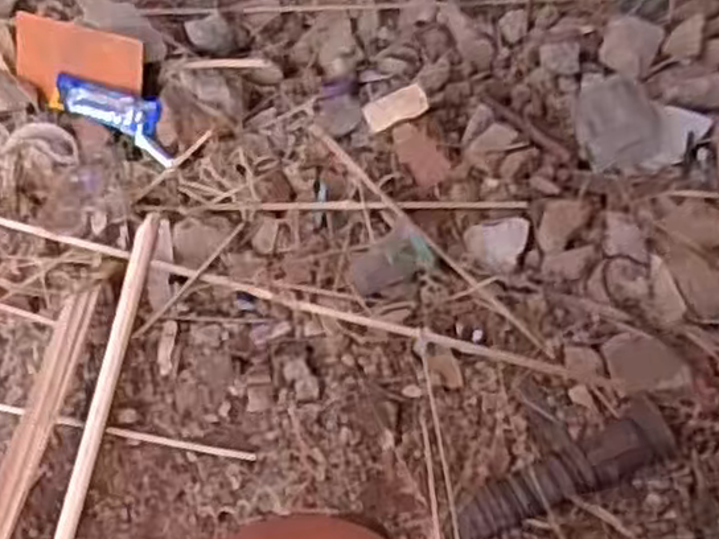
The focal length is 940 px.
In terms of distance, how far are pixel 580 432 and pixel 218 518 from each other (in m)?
0.369

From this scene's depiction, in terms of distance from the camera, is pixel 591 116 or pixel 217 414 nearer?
pixel 217 414

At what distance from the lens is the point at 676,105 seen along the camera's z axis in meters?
1.218

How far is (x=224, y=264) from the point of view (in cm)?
107.5

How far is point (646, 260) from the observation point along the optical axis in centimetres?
105.5

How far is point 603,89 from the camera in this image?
1209 mm

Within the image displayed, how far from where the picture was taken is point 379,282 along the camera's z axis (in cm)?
106.4

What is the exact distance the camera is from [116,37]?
1150 millimetres

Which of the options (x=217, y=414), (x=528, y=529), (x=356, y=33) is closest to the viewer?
(x=528, y=529)

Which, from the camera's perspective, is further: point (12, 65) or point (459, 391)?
point (12, 65)

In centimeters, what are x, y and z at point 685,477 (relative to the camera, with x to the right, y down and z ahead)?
(31.1, 19.9, 90.8)

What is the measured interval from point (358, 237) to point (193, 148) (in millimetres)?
231

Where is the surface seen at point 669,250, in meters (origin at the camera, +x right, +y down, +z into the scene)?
(0.342, -0.021, 1.054)

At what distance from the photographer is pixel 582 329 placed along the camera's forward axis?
1.020m

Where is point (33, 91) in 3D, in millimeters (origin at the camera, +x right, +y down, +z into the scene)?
(-425, -232, 1213)

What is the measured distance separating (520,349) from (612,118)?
35.2cm

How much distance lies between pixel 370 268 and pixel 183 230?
0.727ft

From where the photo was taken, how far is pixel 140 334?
1.032 m

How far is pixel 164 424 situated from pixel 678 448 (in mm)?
517

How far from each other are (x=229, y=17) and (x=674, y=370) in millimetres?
775

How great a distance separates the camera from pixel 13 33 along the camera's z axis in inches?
49.30

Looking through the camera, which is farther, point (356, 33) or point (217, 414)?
point (356, 33)

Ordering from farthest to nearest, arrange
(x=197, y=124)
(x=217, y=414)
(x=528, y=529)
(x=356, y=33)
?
(x=356, y=33), (x=197, y=124), (x=217, y=414), (x=528, y=529)
